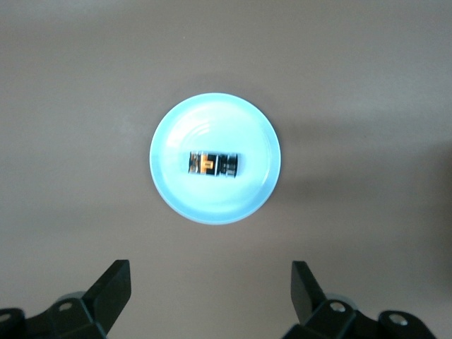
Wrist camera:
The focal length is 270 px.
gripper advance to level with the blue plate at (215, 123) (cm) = 23.6
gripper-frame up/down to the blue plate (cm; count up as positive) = 11.2
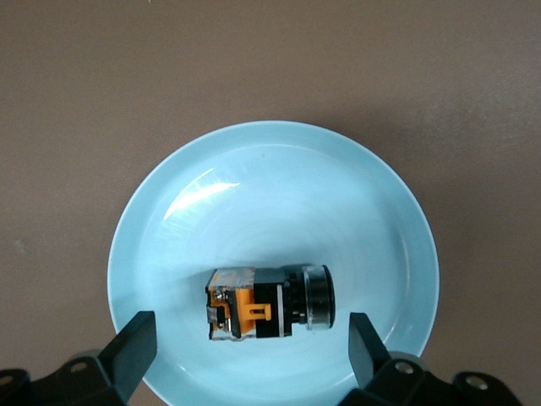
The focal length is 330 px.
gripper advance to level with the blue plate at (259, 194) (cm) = 3.1
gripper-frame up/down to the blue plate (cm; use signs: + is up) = 6.7
